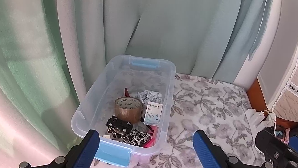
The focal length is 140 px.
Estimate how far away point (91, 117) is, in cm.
34.3
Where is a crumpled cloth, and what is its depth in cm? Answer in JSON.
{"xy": [149, 95], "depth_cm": 46.0}
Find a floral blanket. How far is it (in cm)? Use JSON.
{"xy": [205, 120], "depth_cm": 46.7}
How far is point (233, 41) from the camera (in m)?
0.427
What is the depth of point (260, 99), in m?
0.444
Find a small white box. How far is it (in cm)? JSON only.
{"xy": [153, 113], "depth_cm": 41.2}
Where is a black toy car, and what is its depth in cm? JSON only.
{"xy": [119, 126], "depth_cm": 38.3}
